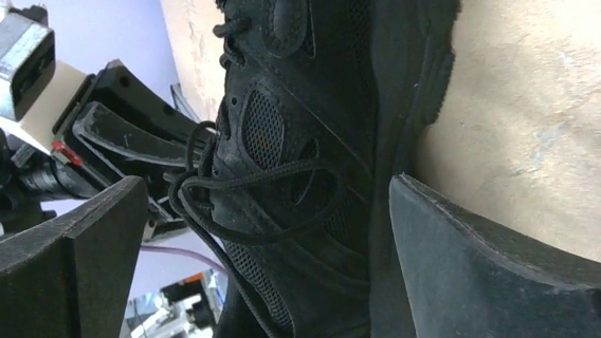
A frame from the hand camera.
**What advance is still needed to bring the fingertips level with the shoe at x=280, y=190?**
15 mm

